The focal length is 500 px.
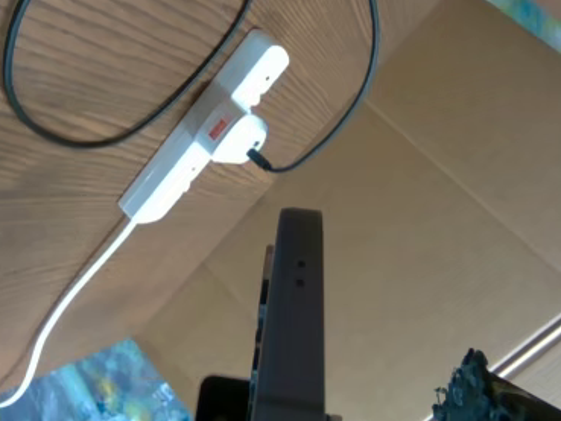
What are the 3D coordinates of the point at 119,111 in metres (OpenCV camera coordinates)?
(-0.118, -0.072, 0.351)

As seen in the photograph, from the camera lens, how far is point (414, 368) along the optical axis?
76.7 cm

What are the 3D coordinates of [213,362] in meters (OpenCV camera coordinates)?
(-0.119, 0.268, 0.862)

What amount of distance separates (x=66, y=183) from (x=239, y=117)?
146 millimetres

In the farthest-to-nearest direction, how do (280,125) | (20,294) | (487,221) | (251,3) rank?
1. (487,221)
2. (280,125)
3. (20,294)
4. (251,3)

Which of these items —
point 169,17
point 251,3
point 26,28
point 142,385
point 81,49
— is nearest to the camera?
point 26,28

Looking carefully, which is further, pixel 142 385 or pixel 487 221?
pixel 142 385

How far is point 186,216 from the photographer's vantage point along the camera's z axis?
62.4 centimetres

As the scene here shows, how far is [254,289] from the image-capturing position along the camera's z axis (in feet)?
2.75

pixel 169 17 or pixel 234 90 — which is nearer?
pixel 169 17

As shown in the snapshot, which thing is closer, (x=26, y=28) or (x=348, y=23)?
(x=26, y=28)

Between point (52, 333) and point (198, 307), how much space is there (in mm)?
325

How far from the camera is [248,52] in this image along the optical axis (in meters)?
0.41

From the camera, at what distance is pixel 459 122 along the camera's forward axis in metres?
0.75

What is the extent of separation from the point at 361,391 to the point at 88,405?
0.54 metres

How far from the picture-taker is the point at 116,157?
15.54 inches

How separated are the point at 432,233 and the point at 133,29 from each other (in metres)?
0.57

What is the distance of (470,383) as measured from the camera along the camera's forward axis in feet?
0.32

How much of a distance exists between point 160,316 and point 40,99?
2.193 feet

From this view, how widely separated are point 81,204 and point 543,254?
2.021 ft

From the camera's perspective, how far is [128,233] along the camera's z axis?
527mm

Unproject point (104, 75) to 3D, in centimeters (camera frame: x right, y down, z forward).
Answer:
(-11.5, -8.8, 31.0)

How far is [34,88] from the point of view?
27.1 centimetres
